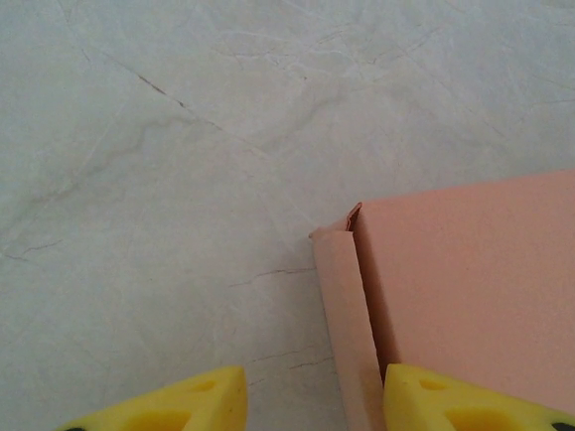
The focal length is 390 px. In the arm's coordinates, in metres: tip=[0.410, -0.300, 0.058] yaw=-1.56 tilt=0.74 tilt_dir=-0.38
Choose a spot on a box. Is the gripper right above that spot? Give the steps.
Box: pixel (431, 271)
Where the gripper would land: (277, 369)
Offset right in the image ≈ 0.029 m
Offset up in the image ≈ 0.028 m
Image right, in the arm's axes = (cos(yaw), sin(yaw)) = (cos(-1.56), sin(-1.56)) = (0.011, -1.000)
Image up, in the arm's axes = (-sin(yaw), cos(yaw)) = (1.000, 0.011)
Move = offset right × image right + offset up × image up = 0.029 × (0.011, -1.000) + 0.028 × (1.000, 0.011) = (0.028, -0.029) m
Target = tip + move = (0.410, -0.300) + (0.028, -0.029) = (0.438, -0.329) m
Length of the move = √(0.028² + (-0.029)²) = 0.040 m
Lined up (within 0.02 m)? 0.040 ≥ 0.02, so no
